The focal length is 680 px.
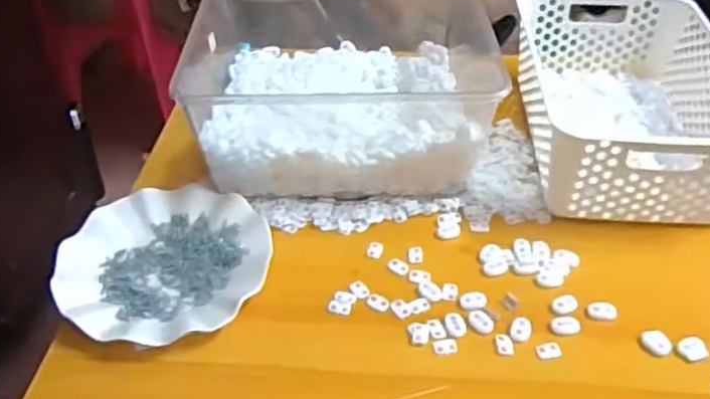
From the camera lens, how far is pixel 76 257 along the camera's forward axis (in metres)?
0.62

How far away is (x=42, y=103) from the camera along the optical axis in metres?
1.14

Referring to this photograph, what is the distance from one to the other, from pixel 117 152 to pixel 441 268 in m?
1.11

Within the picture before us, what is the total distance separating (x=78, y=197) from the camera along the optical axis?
1291 mm

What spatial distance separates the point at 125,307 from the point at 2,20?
0.65m

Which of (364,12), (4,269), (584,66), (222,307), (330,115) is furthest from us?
(364,12)

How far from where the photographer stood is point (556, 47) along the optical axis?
33.22 inches

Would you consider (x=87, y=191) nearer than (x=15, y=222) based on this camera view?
No

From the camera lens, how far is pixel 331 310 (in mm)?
588

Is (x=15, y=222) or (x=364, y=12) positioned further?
(x=364, y=12)

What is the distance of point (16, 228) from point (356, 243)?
26.83 inches

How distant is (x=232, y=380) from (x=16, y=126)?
27.66 inches

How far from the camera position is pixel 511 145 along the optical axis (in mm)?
752

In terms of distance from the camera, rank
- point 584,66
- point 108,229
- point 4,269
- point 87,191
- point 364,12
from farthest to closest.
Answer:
1. point 364,12
2. point 87,191
3. point 4,269
4. point 584,66
5. point 108,229

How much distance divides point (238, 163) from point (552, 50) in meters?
0.43

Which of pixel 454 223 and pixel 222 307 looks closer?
pixel 222 307

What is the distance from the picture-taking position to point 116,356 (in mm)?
555

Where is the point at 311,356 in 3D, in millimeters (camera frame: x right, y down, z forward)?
(-36, 128, 572)

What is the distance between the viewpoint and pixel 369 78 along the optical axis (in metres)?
0.82

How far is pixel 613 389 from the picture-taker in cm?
53.8

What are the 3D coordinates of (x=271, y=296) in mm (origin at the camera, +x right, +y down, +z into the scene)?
(-73, 84, 601)

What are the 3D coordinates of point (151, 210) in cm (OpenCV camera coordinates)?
(-19.9, 1.0, 67.2)

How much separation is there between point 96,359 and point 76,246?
0.12m
